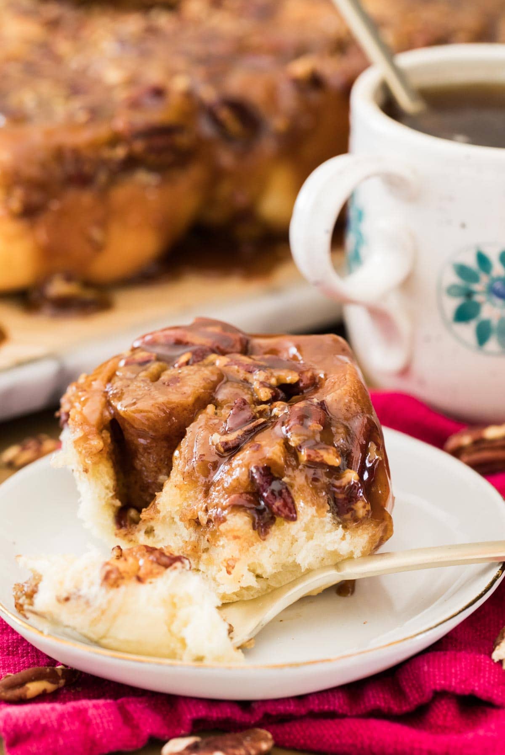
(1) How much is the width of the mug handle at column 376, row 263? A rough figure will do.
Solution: It's about 4 cm across.
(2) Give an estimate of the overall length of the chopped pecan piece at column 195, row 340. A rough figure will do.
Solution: Roughly 3 cm.
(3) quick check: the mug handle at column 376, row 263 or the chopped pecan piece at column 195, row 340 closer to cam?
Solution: I'd say the chopped pecan piece.
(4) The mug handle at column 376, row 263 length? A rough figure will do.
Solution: Probably 7 cm.
